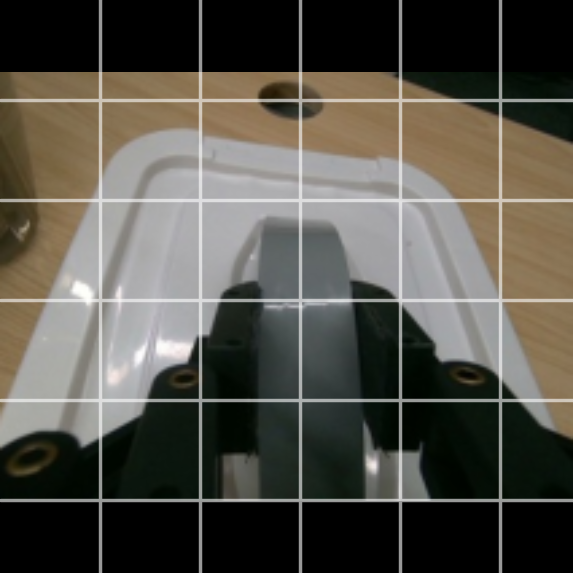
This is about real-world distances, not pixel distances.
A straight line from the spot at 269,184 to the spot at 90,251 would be 11.2 centimeters long.
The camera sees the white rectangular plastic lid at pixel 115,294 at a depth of 18.9 centimeters.
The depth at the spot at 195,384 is 6.6 centimeters.
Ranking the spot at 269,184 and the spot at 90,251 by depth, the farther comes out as the spot at 269,184.
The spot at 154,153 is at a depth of 23.5 centimeters.
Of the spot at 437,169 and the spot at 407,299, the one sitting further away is the spot at 437,169.
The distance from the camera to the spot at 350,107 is 30.1 centimeters.
